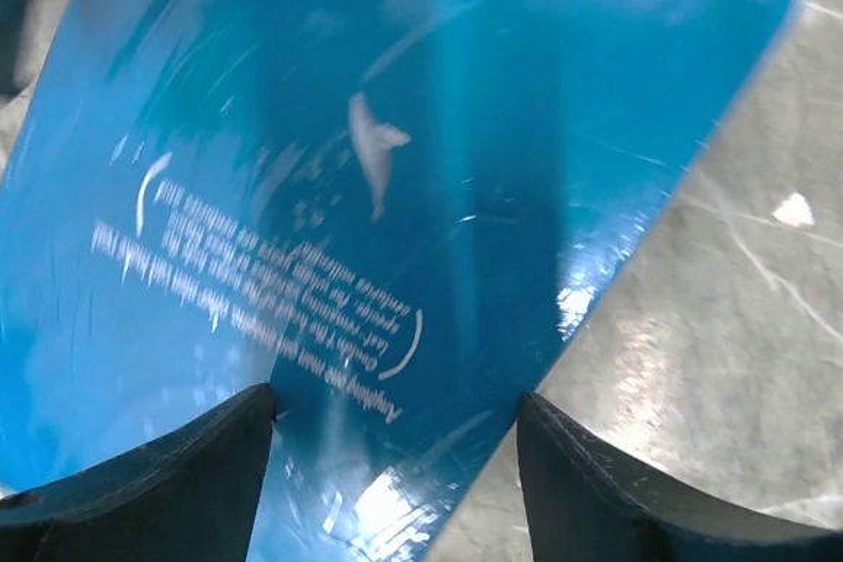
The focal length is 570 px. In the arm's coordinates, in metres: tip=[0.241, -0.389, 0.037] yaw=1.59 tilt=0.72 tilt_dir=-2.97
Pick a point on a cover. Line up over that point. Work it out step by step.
Cover: at (361, 195)
Spot straight below the gripper: (393, 401)
Offset right in the image ≈ -0.009 m
Offset up in the image ≈ 0.053 m
Image right, in the arm's axes = (cos(yaw), sin(yaw)) = (cos(1.59), sin(1.59)) = (-0.019, 1.000)
Image up, in the arm's axes = (-sin(yaw), cos(yaw)) = (-1.000, -0.019)
Move = offset right · image right + offset up · image up = -0.009 · (-0.019, 1.000) + 0.053 · (-1.000, -0.019) = (-0.053, -0.010) m
Goal = tip + move = (0.241, -0.389) + (-0.053, -0.010) = (0.188, -0.399) m
Distance to move = √((-0.053)² + (-0.010)²) = 0.054 m
Already lined up (within 0.02 m)? 0.054 ≥ 0.02, so no
